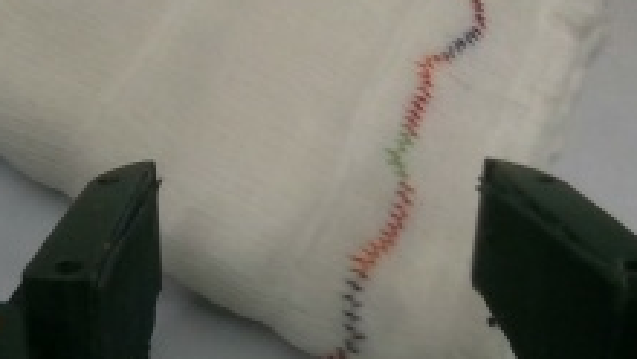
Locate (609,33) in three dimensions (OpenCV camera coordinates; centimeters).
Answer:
(8.4, -4.3, 19.1)

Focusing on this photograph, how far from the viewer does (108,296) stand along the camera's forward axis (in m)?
0.067

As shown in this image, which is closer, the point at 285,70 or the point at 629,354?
the point at 629,354

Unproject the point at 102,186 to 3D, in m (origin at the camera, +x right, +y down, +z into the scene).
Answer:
(-0.030, 0.001, 0.085)

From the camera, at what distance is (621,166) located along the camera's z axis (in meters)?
0.168

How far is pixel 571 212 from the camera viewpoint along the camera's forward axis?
0.279 ft

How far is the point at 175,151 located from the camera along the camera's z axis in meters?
0.120

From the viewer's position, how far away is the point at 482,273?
0.340 ft

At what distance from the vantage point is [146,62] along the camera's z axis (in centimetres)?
12.7

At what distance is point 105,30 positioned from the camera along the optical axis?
0.420ft

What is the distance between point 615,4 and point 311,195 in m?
0.131

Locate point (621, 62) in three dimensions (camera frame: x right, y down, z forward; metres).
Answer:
(0.085, -0.033, 0.187)

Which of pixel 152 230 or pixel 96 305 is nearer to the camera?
pixel 96 305

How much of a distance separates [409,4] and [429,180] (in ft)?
0.164

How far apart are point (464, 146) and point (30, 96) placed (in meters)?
0.091

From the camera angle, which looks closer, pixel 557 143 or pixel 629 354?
pixel 629 354

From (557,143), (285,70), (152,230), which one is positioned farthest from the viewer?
(557,143)

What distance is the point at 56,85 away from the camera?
0.394 ft

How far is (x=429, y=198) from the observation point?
130 millimetres

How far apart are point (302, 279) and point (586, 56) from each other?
103 millimetres

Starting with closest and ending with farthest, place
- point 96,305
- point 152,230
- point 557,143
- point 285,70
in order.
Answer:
1. point 96,305
2. point 152,230
3. point 285,70
4. point 557,143

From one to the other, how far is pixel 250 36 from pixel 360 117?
0.030 m

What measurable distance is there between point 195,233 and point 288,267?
1.8cm
